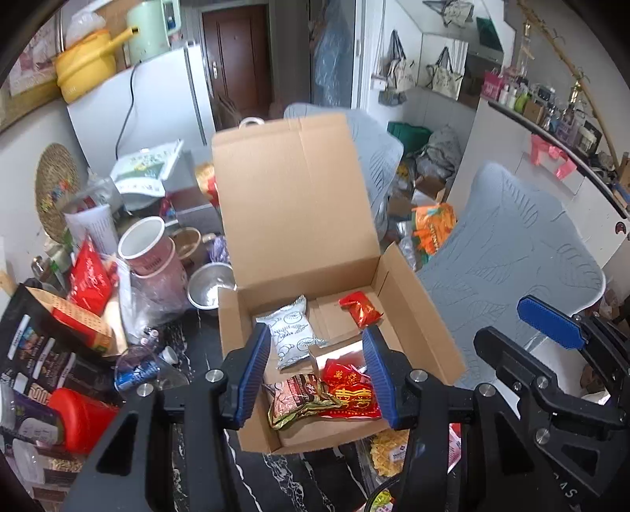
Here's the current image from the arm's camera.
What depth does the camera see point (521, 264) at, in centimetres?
41.5 centimetres
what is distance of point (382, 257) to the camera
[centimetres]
37.8 centimetres
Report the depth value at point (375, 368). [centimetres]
9.3 centimetres
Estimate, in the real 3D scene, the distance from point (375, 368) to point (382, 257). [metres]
0.303 metres
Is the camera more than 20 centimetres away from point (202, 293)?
Yes
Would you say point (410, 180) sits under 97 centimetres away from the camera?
No
